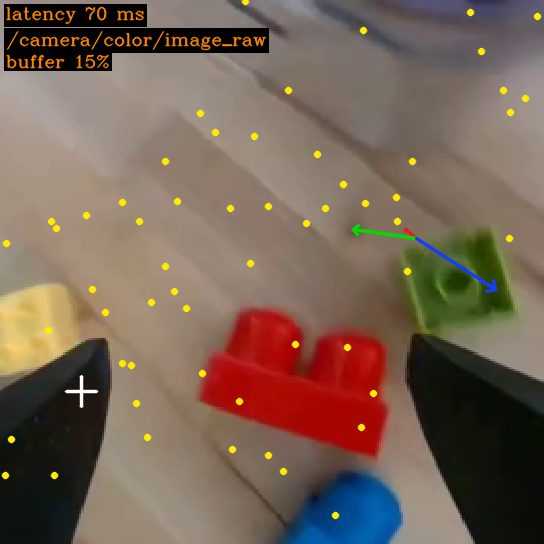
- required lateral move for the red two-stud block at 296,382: Right
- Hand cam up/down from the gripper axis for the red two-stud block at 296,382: Down
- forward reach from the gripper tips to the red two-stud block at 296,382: 5.3cm
